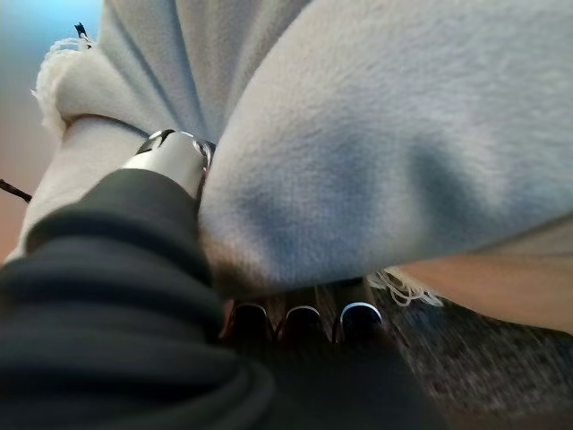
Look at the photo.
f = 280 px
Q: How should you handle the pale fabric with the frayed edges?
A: Grip it gently and avoid pulling on the loose threads, so that it doesn't fray further.
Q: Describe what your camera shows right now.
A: A dark gripper with shiny metallic tips is pressed up close against a pale, soft-looking fabric with frayed edges, with a dark textured surface below.
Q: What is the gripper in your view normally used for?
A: It is used to grasp, hold and move objects.
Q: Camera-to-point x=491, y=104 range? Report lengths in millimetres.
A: 61 mm.
